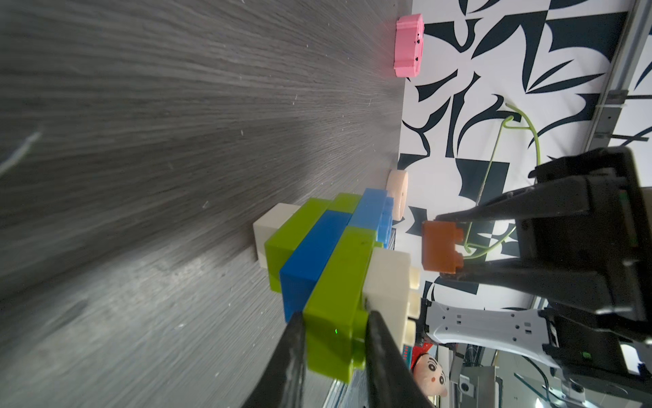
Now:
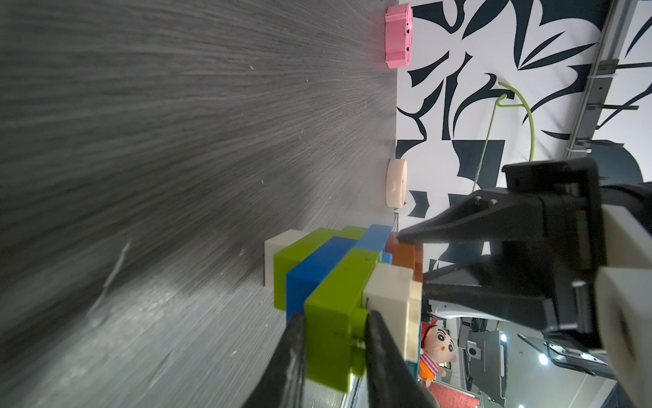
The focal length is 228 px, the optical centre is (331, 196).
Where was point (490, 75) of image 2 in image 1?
[497, 97]
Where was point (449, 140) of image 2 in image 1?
[453, 158]
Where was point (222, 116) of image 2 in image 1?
[198, 35]
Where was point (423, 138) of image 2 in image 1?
[426, 153]
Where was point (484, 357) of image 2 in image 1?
[476, 394]
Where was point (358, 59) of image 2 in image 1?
[365, 51]
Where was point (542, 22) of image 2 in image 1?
[551, 49]
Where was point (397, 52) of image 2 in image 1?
[406, 60]
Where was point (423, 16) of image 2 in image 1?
[435, 33]
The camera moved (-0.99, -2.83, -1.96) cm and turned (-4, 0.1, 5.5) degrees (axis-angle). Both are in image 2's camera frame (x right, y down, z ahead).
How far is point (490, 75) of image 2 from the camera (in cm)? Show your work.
Match in image 1: (497, 97)
Lens distortion: small, but non-square pixels can throw off triangulation
Estimated depth ≈ 59.6 cm
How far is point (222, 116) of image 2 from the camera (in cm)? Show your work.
Match in image 1: (198, 35)
Lens distortion: small, but non-square pixels can throw off triangulation
Estimated depth ≈ 11.2 cm
